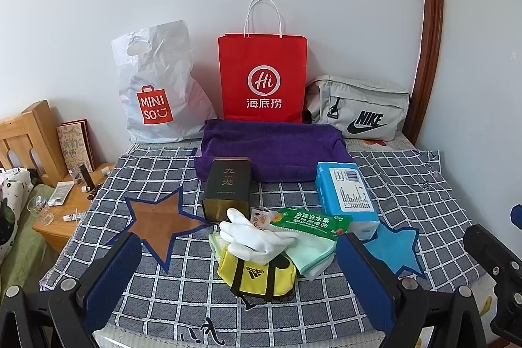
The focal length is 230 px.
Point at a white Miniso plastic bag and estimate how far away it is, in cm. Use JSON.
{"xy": [166, 105], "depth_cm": 53.2}
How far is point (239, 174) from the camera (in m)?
0.427
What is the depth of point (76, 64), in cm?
62.9
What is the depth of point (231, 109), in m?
0.640
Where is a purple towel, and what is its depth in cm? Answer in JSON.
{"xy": [284, 151], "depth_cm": 58.2}
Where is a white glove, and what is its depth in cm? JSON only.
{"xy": [252, 244], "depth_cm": 29.7}
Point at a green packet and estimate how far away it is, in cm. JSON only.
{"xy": [292, 218], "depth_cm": 36.4}
